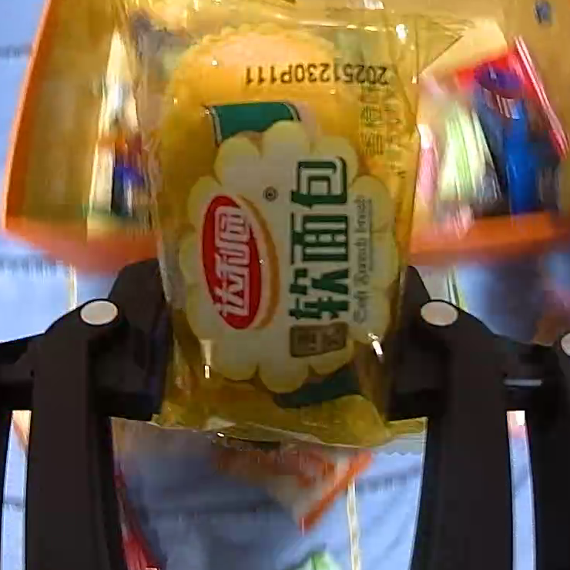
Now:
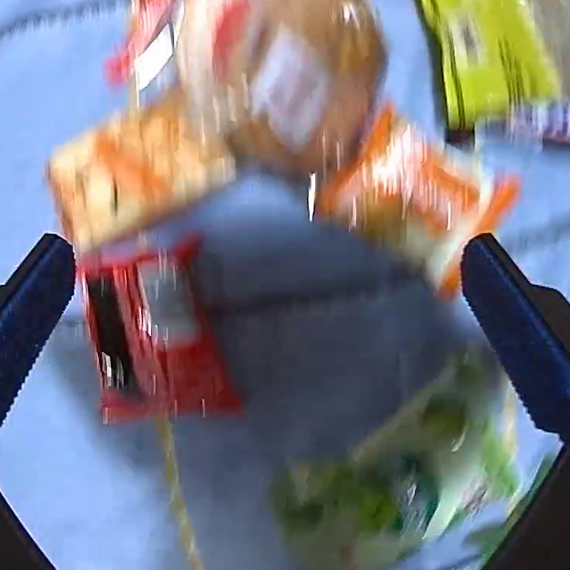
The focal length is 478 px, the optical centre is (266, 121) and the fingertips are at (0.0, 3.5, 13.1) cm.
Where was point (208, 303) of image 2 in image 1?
[134, 507]
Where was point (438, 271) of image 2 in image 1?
[300, 512]
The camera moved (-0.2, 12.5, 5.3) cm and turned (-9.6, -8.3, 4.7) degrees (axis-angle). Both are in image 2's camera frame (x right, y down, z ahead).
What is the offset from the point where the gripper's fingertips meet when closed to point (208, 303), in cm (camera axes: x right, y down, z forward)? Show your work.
Same point in image 1: (134, 507)
Lens distortion: too large to triangulate
Depth: about 21.0 cm
Right of the camera: about -2.7 cm
Down from the camera: about 8.4 cm
Offset = (right, down, depth) - fingertips = (-2.7, 8.4, 21.0) - (0.0, 3.5, 13.1) = (-2.7, 4.9, 7.9) cm
Between the fingers? no
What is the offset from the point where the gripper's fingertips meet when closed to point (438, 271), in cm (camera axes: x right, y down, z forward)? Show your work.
Same point in image 1: (300, 512)
Lens distortion: too large to triangulate
Depth: about 18.3 cm
Right of the camera: about 7.2 cm
Down from the camera: about 6.2 cm
Offset = (right, down, depth) - fingertips = (7.2, 6.2, 18.3) - (0.0, 3.5, 13.1) = (7.2, 2.7, 5.2) cm
Between the fingers? no
